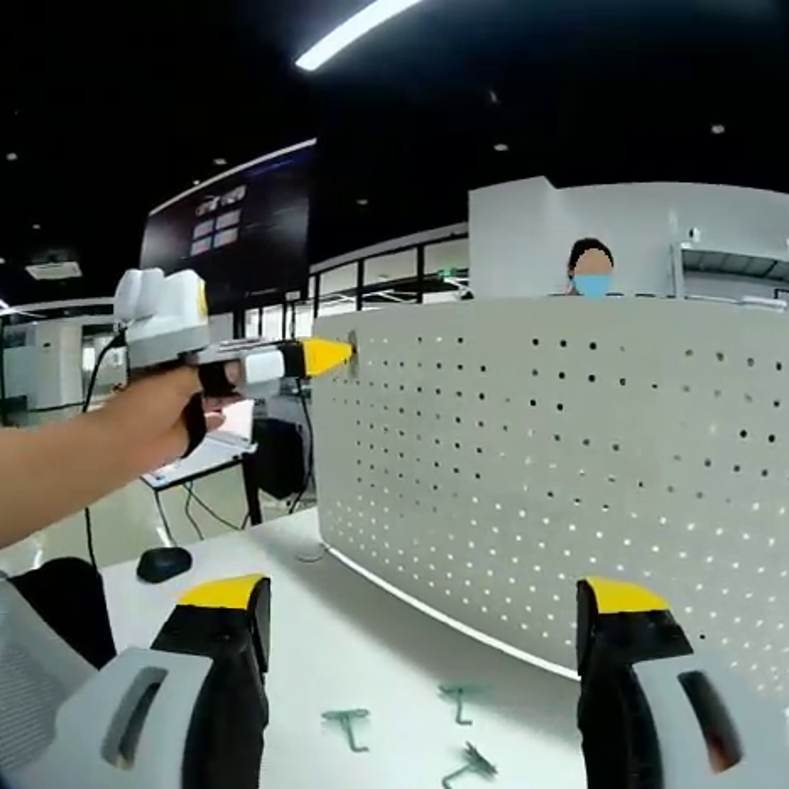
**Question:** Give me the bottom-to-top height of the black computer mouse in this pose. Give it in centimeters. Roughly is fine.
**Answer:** 3 cm

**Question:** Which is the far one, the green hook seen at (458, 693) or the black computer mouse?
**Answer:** the black computer mouse

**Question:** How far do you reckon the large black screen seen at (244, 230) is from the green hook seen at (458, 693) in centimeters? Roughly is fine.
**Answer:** 83 cm

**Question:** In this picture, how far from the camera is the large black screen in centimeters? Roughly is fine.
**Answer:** 60 cm

